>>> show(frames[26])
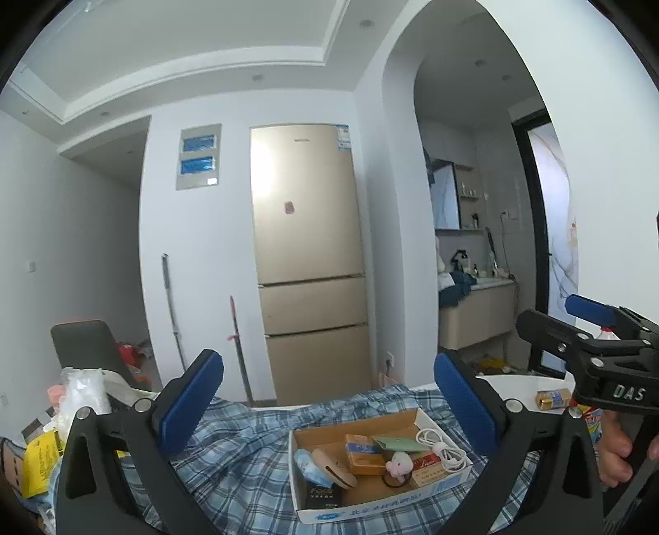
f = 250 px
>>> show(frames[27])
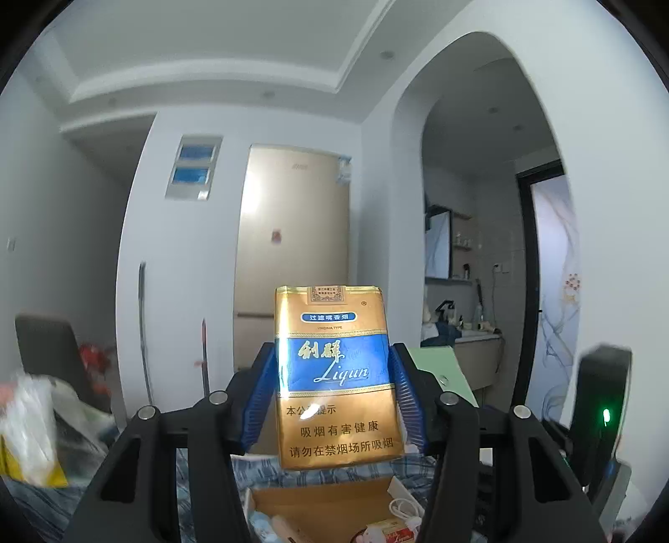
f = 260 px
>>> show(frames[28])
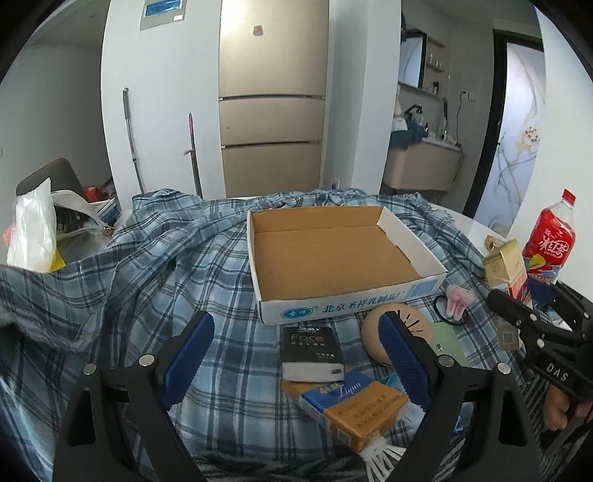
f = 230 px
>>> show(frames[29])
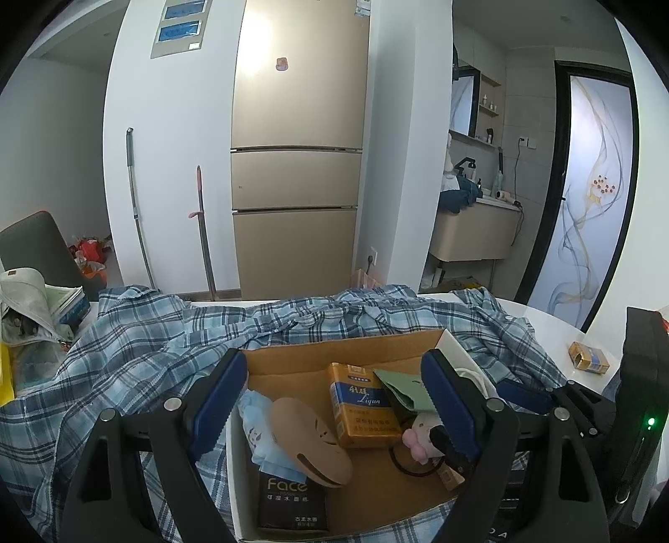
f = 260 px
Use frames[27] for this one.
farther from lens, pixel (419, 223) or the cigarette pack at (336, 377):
pixel (419, 223)
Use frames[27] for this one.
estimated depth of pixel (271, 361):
0.1 meters
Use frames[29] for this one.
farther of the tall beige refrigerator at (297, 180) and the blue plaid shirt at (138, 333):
the tall beige refrigerator
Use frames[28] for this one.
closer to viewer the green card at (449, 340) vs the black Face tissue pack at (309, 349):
the black Face tissue pack
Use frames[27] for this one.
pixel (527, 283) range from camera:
1.6 meters
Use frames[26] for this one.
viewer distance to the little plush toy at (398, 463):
0.3 meters
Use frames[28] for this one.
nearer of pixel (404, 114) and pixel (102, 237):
pixel (102, 237)
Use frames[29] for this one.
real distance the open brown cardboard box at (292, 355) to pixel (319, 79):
1.0 meters
